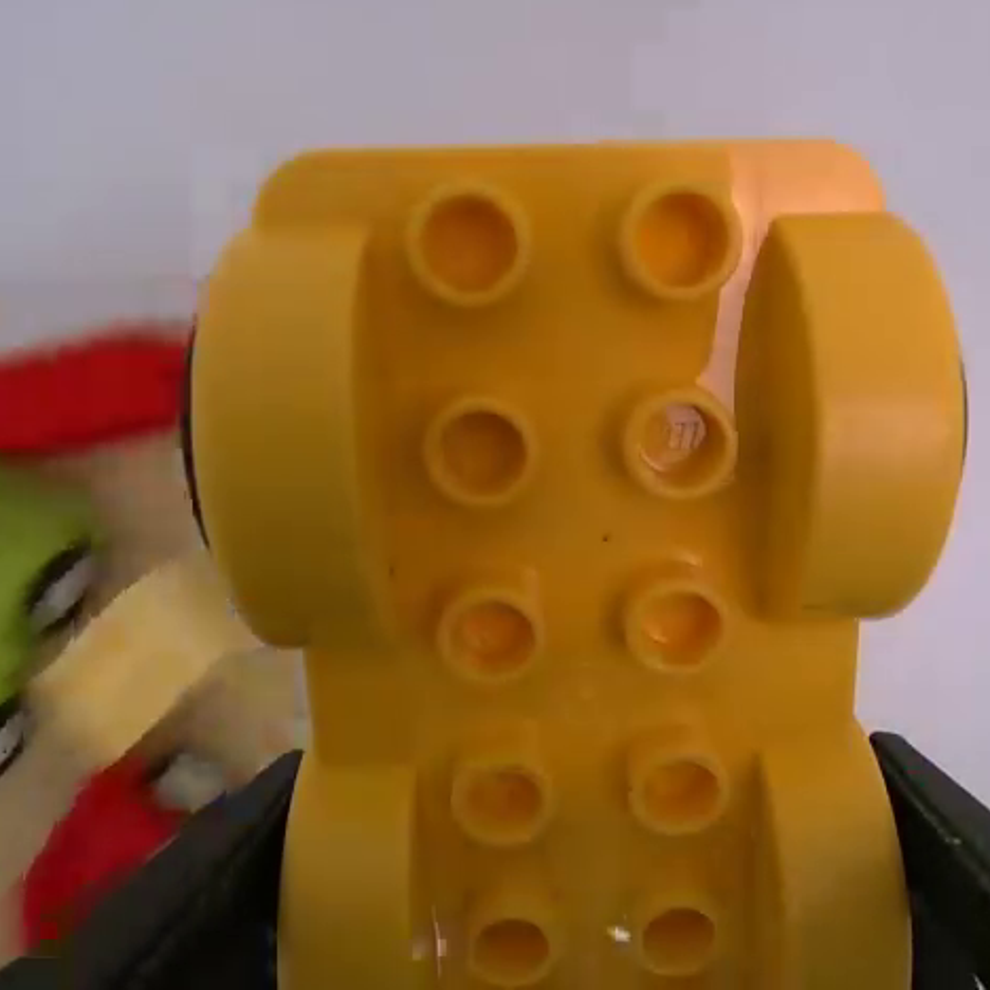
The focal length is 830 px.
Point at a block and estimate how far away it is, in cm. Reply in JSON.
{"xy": [576, 673], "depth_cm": 7.8}
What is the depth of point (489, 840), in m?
0.077
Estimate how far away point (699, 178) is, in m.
0.070
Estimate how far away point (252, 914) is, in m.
0.074
